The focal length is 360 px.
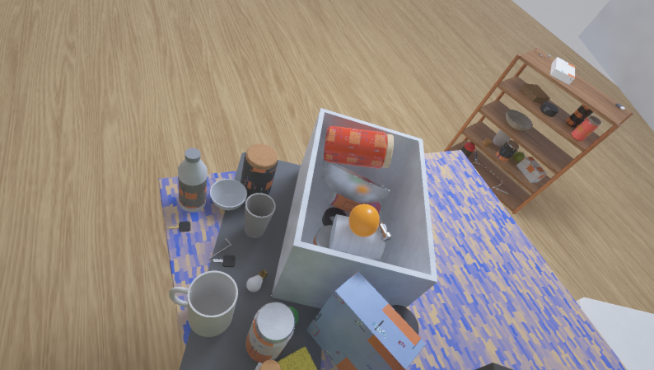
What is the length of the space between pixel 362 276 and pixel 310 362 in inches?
7.83

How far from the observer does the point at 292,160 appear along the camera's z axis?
6.214ft

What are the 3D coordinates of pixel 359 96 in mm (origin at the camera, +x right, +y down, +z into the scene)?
(223, -608, 2455)

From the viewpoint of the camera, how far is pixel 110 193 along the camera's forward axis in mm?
1475

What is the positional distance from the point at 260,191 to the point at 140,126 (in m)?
1.196

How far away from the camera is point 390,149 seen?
2.581ft

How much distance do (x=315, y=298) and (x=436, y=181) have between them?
1.981 feet

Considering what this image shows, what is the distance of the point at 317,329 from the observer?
0.687 meters

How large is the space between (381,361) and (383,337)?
4.7 cm

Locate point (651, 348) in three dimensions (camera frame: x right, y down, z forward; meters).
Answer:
(1.056, 0.533, 1.178)

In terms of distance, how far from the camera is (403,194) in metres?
0.871

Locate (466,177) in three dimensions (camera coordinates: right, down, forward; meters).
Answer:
(0.463, -0.025, 1.194)

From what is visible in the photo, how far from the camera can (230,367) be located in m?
0.644

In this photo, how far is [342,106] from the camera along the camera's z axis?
2.321 meters

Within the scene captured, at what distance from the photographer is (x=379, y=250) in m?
0.775

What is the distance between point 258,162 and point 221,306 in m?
0.312

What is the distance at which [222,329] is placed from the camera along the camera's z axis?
66.1cm

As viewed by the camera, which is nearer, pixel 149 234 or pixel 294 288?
pixel 294 288

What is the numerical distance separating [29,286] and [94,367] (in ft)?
1.212
